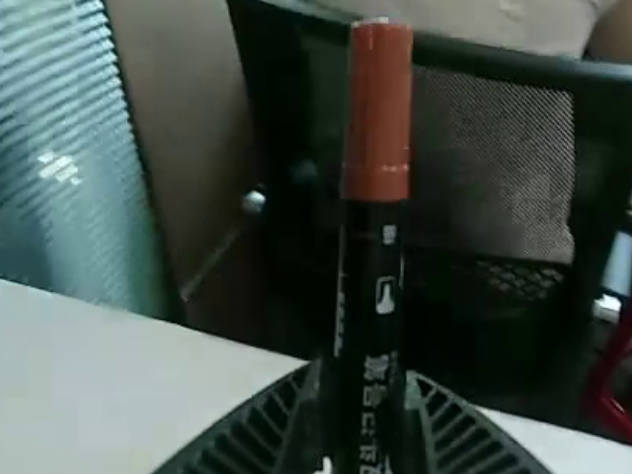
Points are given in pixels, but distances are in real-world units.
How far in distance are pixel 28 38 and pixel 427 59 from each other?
60.0 cm

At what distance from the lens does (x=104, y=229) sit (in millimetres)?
1128

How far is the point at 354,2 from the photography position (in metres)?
0.804

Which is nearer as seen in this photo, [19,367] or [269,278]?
[19,367]

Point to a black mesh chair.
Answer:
(500, 165)

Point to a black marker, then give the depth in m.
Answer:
(368,338), 0.135 m

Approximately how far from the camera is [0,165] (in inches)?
37.95

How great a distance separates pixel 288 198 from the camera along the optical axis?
0.882 m

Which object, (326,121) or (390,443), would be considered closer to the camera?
(390,443)

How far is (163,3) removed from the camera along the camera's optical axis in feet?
3.607

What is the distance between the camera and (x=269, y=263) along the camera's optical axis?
2.913 feet

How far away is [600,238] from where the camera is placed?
0.698m

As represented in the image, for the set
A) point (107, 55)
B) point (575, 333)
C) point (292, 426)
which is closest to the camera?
point (292, 426)

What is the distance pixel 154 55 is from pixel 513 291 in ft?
2.134

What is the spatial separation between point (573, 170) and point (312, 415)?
2.013 ft

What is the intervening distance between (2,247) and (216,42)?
0.482 meters

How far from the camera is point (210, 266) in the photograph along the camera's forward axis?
1.275 meters

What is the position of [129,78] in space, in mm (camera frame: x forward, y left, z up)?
(1061, 265, 227)

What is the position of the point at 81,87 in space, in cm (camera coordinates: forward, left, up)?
(104.5, 32.7, 20.8)
